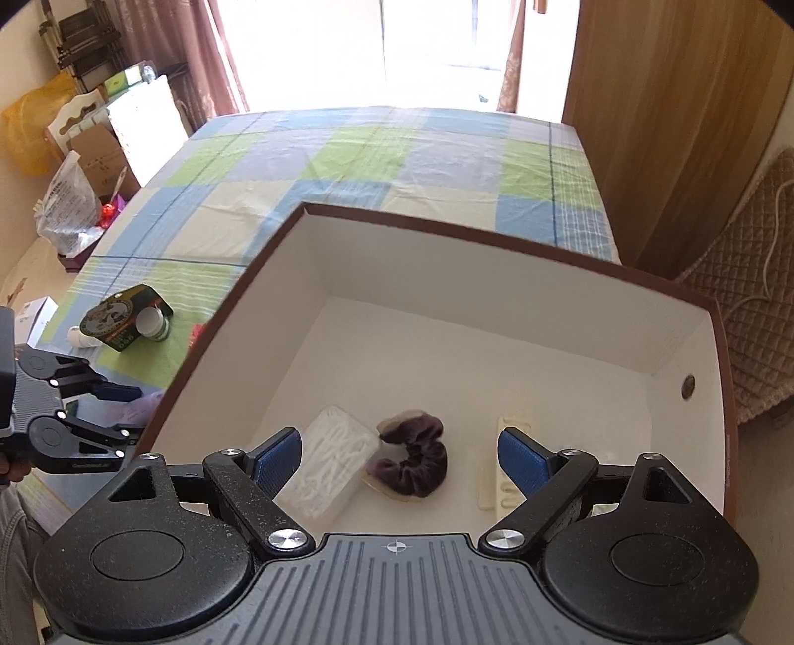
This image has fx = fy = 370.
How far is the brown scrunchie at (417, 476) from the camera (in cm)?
25.1
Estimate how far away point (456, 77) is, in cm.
140.0
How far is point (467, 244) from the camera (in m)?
0.252
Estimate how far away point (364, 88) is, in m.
1.481
